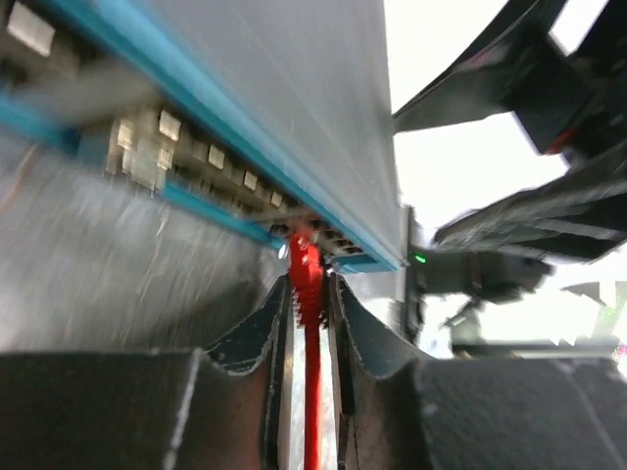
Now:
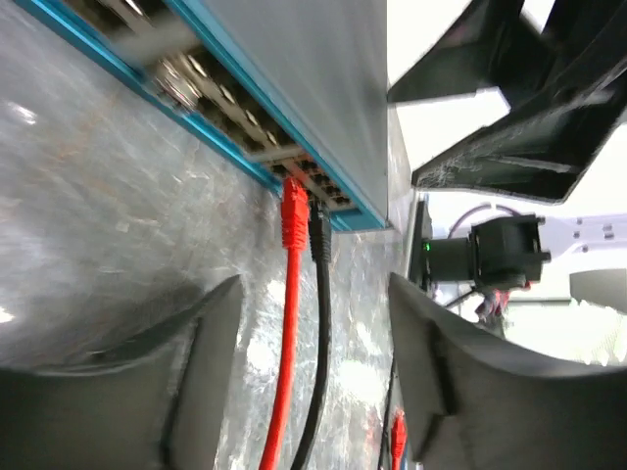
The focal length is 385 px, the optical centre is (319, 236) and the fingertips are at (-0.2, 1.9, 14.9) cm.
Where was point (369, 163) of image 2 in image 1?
[388, 206]
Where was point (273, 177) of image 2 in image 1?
[271, 235]
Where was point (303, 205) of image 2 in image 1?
[315, 266]
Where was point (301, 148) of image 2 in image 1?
[312, 211]
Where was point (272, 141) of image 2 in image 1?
[275, 205]
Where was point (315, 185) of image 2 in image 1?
[324, 239]
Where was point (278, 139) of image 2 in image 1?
[285, 203]
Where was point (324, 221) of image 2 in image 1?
[333, 276]
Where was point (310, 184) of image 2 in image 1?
[317, 239]
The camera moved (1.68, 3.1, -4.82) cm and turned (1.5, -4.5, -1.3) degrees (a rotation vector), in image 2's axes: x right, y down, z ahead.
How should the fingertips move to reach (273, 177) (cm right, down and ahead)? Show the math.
Same point in image 1: (271, 235)
Lens distortion: small
With the camera's turn undone = (271, 235) rotated by (-1.5, 4.5, 1.3) degrees = (301, 244)
Shift in y = 244 - 177 = 67 px
Pixels from centre = 244 - 236 = 8 px
Depth = (focal length · move down - pixels from centre · move ahead) / shift = (385 · 3.1 - 8 · (-4.82)) / 67 = (1193.5 - (-38.56)) / 67 = 1232.06 / 67 = 18.4 cm
Right of the camera = (x - centre x) · depth / focal length = (273 - 319) · 18.4 / 385 = -2.2 cm
Down from the camera = (y - centre y) · depth / focal length = (177 - 236) · 18.4 / 385 = -2.8 cm
From the fingertips = (right, down, depth) - fingertips = (-2.2, -2.8, 18.4) - (-0.2, 1.9, 14.9) = (-2.0, -4.7, 3.5) cm
Is that point where the fingertips would close? no
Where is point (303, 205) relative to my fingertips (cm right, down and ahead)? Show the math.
Same point in image 1: (315, 266)
Lens distortion: small
With the camera's turn undone = (315, 266) rotated by (-1.5, 4.5, 1.3) degrees = (345, 276)
Shift in y = 276 - 205 = 71 px
Pixels from centre = 276 - 236 = 40 px
Depth = (focal length · move down - pixels from centre · move ahead) / shift = (385 · 3.1 - 40 · (-4.82)) / 71 = (1193.5 - (-192.8)) / 71 = 1386.3 / 71 = 19.5 cm
Right of the camera = (x - centre x) · depth / focal length = (303 - 319) · 19.5 / 385 = -0.8 cm
Down from the camera = (y - centre y) · depth / focal length = (205 - 236) · 19.5 / 385 = -1.6 cm
From the fingertips = (right, down, depth) - fingertips = (-0.8, -1.6, 19.5) - (-0.2, 1.9, 14.9) = (-0.6, -3.5, 4.6) cm
Is that point where the fingertips would close? no
